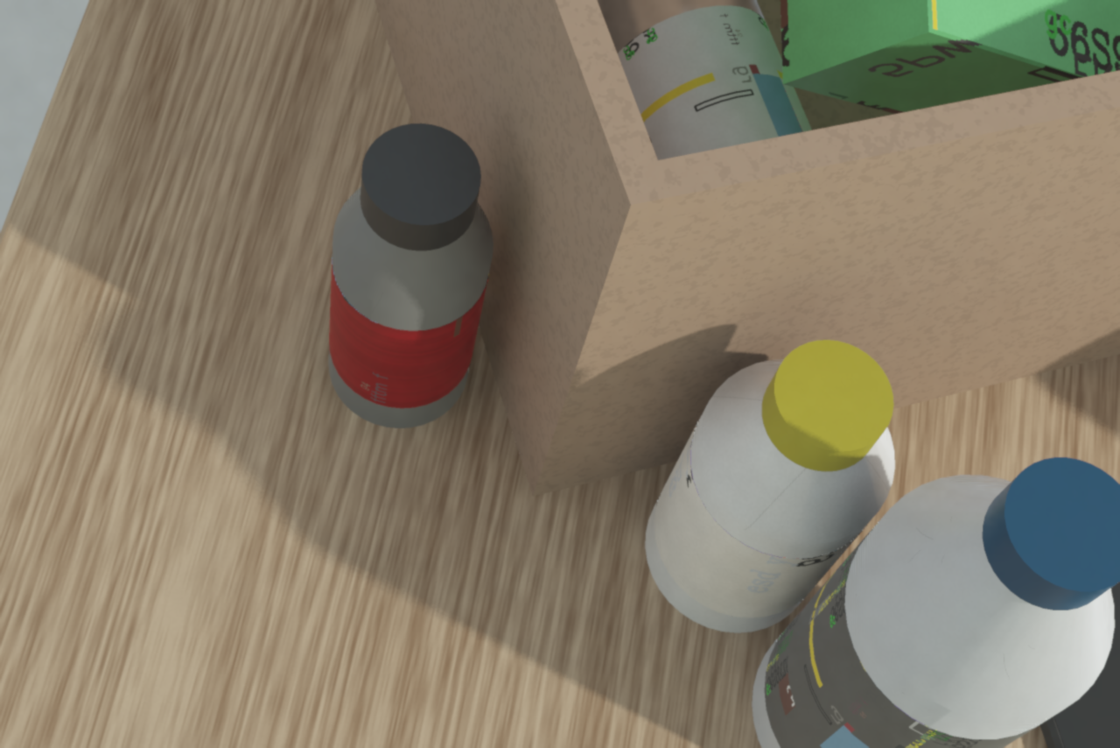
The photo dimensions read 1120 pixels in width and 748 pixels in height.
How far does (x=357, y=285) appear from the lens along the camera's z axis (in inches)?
17.62

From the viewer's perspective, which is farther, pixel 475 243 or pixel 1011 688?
pixel 475 243

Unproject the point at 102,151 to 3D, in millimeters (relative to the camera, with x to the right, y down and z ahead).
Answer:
(-146, -71, 544)

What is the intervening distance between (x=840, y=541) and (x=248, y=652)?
0.557 ft

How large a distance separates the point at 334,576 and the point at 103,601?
65 mm

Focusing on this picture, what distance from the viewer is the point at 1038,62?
1.468ft

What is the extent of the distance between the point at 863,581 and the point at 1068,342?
175 millimetres

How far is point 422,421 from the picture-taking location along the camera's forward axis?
0.515 metres

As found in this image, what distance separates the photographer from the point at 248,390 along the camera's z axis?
515 millimetres

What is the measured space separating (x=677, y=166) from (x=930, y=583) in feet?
0.357

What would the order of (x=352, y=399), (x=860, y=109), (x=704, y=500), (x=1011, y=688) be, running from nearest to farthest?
(x=1011, y=688)
(x=704, y=500)
(x=352, y=399)
(x=860, y=109)

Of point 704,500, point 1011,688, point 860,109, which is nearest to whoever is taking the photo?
point 1011,688

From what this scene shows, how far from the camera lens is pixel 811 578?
466 mm

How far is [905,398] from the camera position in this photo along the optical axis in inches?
21.12

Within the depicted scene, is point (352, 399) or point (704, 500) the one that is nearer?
point (704, 500)

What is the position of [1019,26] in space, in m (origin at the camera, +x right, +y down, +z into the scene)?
(0.120, -0.091, 0.444)

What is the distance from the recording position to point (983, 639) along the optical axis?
374 mm

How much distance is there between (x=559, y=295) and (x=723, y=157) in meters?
0.078

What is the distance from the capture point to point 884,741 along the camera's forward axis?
1.378 feet

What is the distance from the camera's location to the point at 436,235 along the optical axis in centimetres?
42.6

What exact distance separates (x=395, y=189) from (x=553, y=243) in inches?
1.65

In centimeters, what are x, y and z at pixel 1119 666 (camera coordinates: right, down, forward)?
(16.7, 8.7, 50.7)

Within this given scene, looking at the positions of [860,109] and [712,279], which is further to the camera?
[860,109]
